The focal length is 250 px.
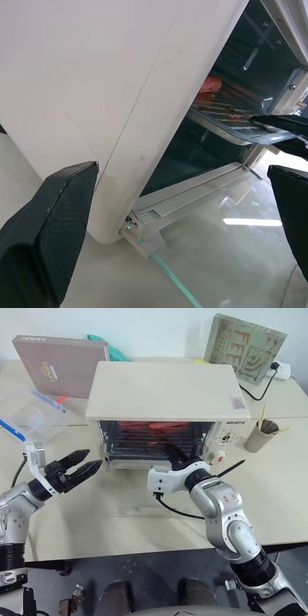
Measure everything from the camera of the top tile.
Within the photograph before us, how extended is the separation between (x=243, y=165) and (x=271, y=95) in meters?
0.114

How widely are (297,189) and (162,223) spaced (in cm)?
9.9

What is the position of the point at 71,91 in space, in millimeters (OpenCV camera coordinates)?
(-44, -33, 137)

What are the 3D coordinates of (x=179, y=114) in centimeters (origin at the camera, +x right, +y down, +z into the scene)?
(1.1, -1.7, 10.7)

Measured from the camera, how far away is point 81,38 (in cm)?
13.1

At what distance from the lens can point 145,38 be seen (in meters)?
0.112

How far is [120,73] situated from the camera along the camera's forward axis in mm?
120

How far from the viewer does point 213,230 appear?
0.287 metres

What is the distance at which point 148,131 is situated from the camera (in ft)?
0.375

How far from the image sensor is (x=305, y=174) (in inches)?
3.26

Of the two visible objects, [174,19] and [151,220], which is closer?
[174,19]

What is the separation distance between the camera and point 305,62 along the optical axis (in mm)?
233

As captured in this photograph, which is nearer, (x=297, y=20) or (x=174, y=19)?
(x=174, y=19)

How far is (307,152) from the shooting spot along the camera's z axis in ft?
0.768

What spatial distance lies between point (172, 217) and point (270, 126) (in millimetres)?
162

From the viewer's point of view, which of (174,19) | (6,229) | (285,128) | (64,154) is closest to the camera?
(6,229)

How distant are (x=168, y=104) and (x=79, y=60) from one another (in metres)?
0.058

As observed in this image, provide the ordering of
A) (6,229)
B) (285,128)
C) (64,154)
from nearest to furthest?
(6,229) → (64,154) → (285,128)

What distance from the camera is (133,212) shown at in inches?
6.09

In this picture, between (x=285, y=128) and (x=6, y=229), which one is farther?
(x=285, y=128)

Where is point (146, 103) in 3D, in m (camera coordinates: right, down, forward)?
(-0.003, -0.023, 0.114)

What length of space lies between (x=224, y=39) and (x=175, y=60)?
21 millimetres

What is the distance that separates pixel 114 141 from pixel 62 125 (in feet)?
0.126
